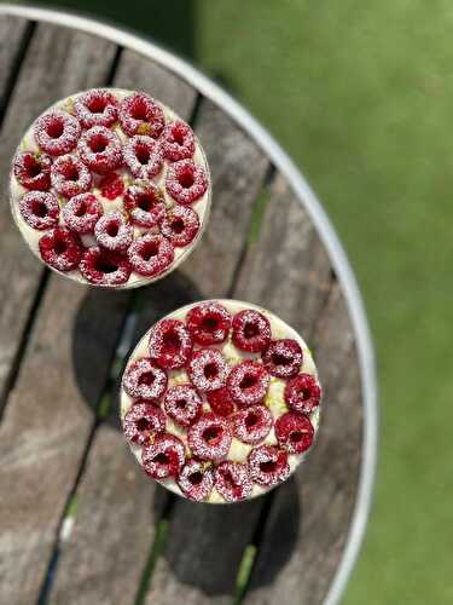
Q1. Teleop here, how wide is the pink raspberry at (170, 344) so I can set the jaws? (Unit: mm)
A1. It's about 18 mm across.

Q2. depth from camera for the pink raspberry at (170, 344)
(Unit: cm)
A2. Approximately 48.5 cm.

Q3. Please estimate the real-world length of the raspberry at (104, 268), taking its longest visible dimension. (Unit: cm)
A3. around 2.1 cm

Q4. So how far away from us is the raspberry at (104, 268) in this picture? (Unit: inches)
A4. About 19.2 in from the camera.

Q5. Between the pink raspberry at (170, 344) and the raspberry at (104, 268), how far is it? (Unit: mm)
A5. Somewhere around 43 mm.

